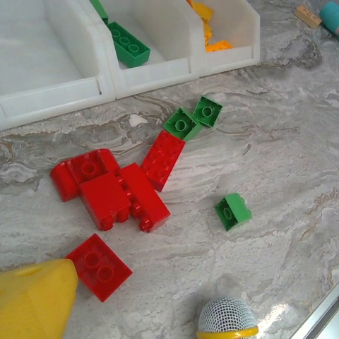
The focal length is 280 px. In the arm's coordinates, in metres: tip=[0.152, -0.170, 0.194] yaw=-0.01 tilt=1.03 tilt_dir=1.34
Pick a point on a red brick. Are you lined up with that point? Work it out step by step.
Red brick: at (98, 266)
Spot straight below the gripper: (142, 313)
Gap right in the image ≈ -0.042 m
Gap up in the image ≈ 0.032 m
Image right, in the arm's axes = (cos(yaw), sin(yaw)) = (cos(-0.01), sin(-0.01)) = (1.000, -0.010)
Image up, in the arm's axes = (-sin(yaw), cos(yaw)) = (0.010, 1.000)
Move = gap right × image right + gap up × image up = -0.042 × (1.000, -0.010) + 0.032 × (0.010, 1.000) = (-0.042, 0.032) m
Goal = tip + move = (0.152, -0.170) + (-0.042, 0.032) = (0.110, -0.138) m
Length of the move = √((-0.042)² + 0.032²) = 0.053 m
Lined up (within 0.02 m)? 0.053 ≥ 0.02, so no
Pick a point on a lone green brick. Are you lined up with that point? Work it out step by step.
Lone green brick: at (231, 210)
Spot straight below the gripper: (142, 313)
Gap right in the image ≈ 0.077 m
Gap up in the image ≈ 0.097 m
Image right, in the arm's axes = (cos(yaw), sin(yaw)) = (cos(-0.01), sin(-0.01)) = (1.000, -0.010)
Image up, in the arm's axes = (-sin(yaw), cos(yaw)) = (0.010, 1.000)
Move = gap right × image right + gap up × image up = 0.077 × (1.000, -0.010) + 0.097 × (0.010, 1.000) = (0.078, 0.096) m
Goal = tip + move = (0.152, -0.170) + (0.078, 0.096) = (0.230, -0.074) m
Length of the move = √(0.078² + 0.096²) = 0.124 m
Lined up (within 0.02 m)? 0.124 ≥ 0.02, so no
